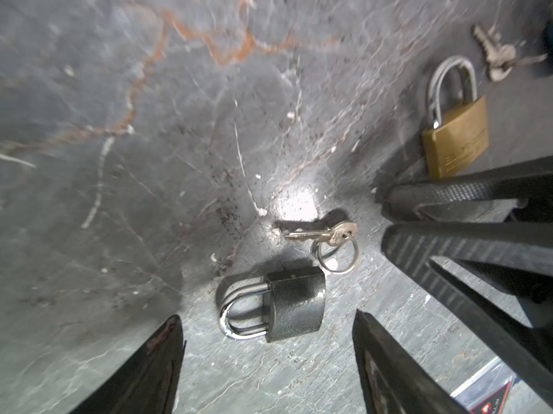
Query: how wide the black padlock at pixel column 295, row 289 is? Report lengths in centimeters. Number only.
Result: 3.0
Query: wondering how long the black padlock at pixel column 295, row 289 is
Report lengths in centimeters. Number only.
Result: 5.1
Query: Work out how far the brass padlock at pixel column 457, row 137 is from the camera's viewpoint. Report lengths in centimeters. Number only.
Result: 11.6
